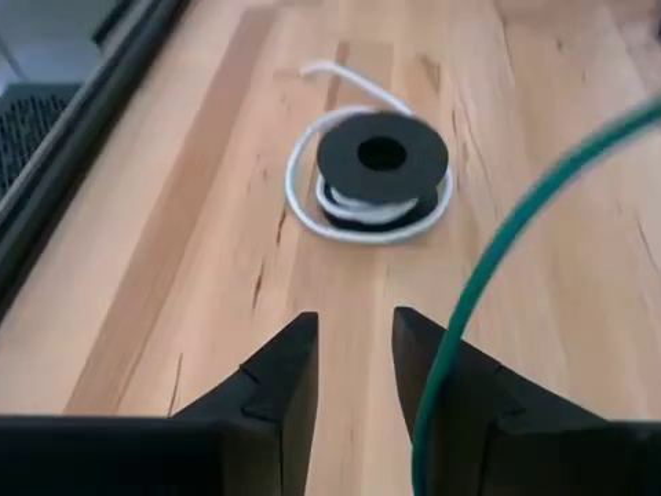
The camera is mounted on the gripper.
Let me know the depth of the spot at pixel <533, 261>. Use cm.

23.4 centimeters

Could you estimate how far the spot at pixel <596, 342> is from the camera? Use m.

0.208 meters

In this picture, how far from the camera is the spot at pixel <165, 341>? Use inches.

8.3 inches

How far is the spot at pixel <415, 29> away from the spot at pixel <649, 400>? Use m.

0.302 meters

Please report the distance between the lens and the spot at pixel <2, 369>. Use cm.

20.2 centimeters

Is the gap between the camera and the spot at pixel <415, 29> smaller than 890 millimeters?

yes

